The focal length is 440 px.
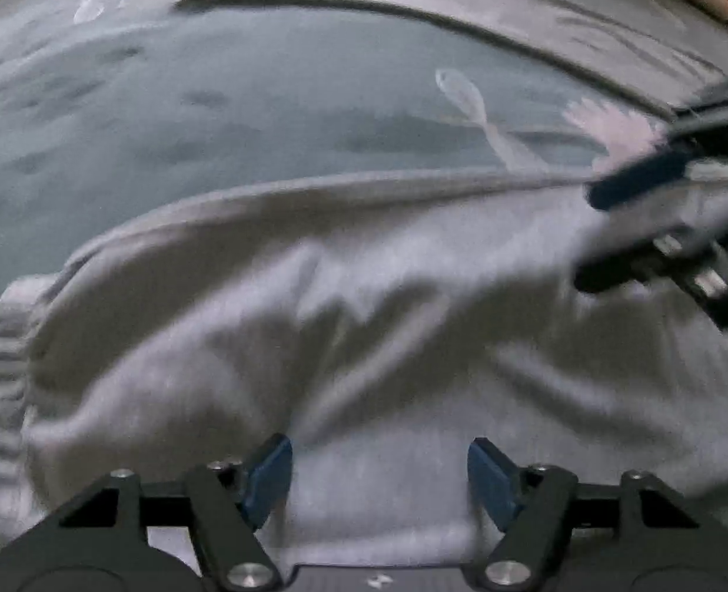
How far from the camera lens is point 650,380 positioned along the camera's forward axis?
0.178 meters

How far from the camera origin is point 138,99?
0.241 meters

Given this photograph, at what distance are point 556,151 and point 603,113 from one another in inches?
3.39

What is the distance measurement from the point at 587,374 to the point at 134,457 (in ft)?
0.636

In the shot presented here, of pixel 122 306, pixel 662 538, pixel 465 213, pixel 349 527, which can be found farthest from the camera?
pixel 465 213

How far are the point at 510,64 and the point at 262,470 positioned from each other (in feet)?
1.054

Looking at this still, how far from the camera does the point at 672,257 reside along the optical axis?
12.9 cm

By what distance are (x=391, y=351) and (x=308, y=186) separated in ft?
0.292

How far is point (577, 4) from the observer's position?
39.8 cm

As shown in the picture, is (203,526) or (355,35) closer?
(203,526)

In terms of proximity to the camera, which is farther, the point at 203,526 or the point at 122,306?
the point at 122,306

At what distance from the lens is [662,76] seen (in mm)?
343

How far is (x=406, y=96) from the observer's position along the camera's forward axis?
0.252m

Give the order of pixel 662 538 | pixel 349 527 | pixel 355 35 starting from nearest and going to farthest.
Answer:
pixel 662 538 → pixel 349 527 → pixel 355 35

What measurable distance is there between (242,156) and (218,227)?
0.048m

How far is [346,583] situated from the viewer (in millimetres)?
54

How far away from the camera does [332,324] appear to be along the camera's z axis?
17.5 cm

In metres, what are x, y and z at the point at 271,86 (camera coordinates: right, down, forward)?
(-0.058, -0.131, 0.248)

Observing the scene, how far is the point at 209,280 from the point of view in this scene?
178 mm

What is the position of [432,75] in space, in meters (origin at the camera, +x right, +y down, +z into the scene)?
(0.044, -0.149, 0.268)

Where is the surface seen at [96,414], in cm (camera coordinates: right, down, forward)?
(-10.8, 4.5, 14.9)

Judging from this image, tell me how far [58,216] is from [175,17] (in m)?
0.229

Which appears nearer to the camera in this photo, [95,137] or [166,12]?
[95,137]
